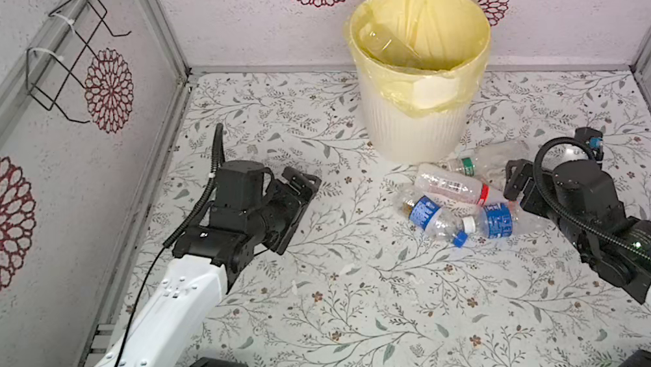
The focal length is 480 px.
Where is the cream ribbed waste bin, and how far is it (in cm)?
(385, 127), 110.8 cm
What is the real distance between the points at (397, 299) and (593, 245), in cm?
41.2
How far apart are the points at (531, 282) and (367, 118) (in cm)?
46.6
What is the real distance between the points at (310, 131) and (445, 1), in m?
0.419
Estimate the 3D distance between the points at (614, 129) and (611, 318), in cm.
44.3
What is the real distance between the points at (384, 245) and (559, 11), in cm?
68.7
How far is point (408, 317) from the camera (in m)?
0.849
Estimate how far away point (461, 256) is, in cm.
92.3
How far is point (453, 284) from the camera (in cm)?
88.6
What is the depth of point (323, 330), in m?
0.835
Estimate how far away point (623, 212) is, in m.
0.592
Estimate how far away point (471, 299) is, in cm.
87.1
